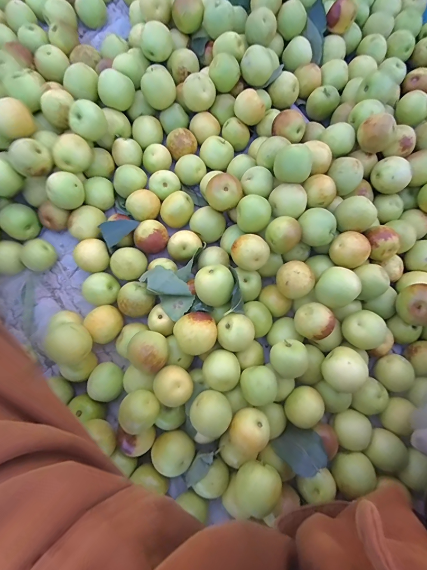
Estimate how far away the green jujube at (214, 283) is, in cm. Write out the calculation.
Edge pixels: (214, 264), (214, 307)
Actual size ≈ 4.1 cm
Size in the image = 307 - 264 = 43 px
Focal length ≈ 290 px
Depth = focal length × actual size / size in the image = 290 × 4.1 / 43 = 27.7 cm
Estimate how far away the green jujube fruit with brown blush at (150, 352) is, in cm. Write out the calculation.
Edge pixels: (148, 330), (148, 374)
Actual size ≈ 4.1 cm
Size in the image = 374 - 330 = 44 px
Depth = focal length × actual size / size in the image = 290 × 4.1 / 44 = 27.0 cm
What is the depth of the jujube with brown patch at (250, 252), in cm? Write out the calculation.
Edge pixels: (230, 252), (270, 252)
Actual size ≈ 4.0 cm
Size in the image = 270 - 230 = 40 px
Depth = focal length × actual size / size in the image = 290 × 4.0 / 40 = 29.0 cm
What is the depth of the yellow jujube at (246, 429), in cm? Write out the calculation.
Edge pixels: (249, 407), (249, 456)
Actual size ≈ 4.3 cm
Size in the image = 456 - 407 = 49 px
Depth = focal length × actual size / size in the image = 290 × 4.3 / 49 = 25.4 cm
